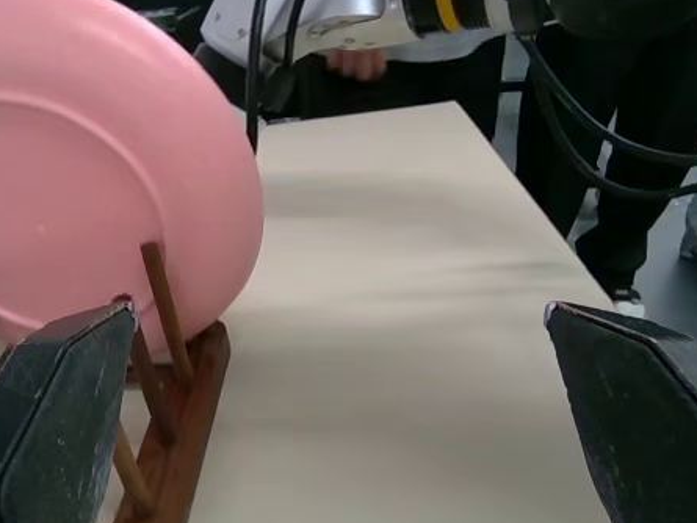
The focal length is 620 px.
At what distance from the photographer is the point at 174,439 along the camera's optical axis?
0.284 m

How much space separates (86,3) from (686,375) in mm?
237

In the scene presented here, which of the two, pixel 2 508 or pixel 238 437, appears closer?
pixel 2 508

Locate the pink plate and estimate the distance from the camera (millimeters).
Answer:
(50,182), 258 millimeters

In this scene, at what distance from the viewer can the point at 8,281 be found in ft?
0.941

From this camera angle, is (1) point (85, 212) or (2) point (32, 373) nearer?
(2) point (32, 373)

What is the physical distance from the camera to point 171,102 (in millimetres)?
245

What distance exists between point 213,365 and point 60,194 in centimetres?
12.2

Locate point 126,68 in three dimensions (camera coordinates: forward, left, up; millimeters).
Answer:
(236, 86, 75)

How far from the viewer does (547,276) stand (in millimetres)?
407

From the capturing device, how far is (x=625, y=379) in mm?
83

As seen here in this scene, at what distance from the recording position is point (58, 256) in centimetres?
27.8

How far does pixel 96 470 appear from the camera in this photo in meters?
0.079

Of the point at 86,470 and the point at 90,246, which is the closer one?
the point at 86,470

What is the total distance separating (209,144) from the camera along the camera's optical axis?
25.9cm

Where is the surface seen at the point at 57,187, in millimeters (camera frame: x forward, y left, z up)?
(258, 126, 33)

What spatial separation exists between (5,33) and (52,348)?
205 mm

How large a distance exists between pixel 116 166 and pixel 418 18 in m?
0.186
